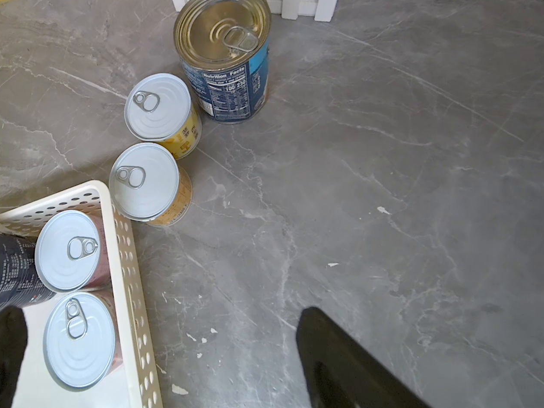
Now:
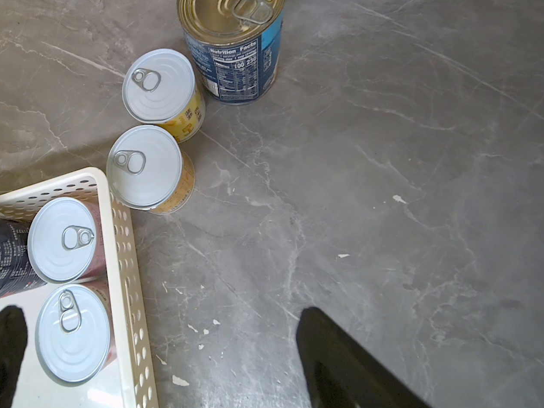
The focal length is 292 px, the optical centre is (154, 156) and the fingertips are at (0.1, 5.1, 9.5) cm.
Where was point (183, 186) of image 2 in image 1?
[181, 199]
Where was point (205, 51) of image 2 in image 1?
[199, 75]
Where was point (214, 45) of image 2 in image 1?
[207, 71]
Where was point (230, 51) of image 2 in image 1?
[222, 75]
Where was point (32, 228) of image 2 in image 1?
[39, 239]
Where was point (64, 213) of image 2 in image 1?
[69, 225]
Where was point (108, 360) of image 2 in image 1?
[113, 365]
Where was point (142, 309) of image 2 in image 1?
[144, 316]
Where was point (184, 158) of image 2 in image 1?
[181, 173]
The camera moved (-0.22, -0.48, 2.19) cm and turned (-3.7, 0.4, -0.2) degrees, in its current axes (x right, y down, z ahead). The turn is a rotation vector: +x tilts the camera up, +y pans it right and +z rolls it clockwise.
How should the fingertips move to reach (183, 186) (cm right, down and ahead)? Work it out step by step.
Same point in image 1: (181, 199)
Lens distortion: small
Without the rotation = (181, 199) rotated by (3.7, -0.4, 0.2) degrees = (179, 180)
Disparity in y = 180 - 186 = -6 px, too small to triangulate
Depth ~ 28.5 cm
Right of the camera = (x - centre x) * depth / focal length = (183 - 154) * 28.5 / 292 = 2.8 cm
Down from the camera = (y - centre y) * depth / focal length = (186 - 156) * 28.5 / 292 = 2.9 cm
Offset = (right, down, depth) - fingertips = (2.8, 2.9, 28.5) - (0.1, 5.1, 9.5) = (2.7, -2.2, 19.0) cm
Would closing now pinch that exact spot? no
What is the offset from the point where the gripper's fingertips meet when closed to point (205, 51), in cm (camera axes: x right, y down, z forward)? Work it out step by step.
Same point in image 1: (199, 75)
Lens distortion: small
Without the rotation = (199, 75) rotated by (3.7, -0.4, 0.2) degrees = (198, 55)
Disparity in x = 198 - 205 = -7 px, too small to triangulate
Depth ~ 24.5 cm
Right of the camera ~ 4.3 cm
Down from the camera ~ -8.2 cm
Offset = (right, down, depth) - fingertips = (4.3, -8.2, 24.5) - (0.1, 5.1, 9.5) = (4.2, -13.3, 15.0) cm
Would closing now pinch that exact spot? no
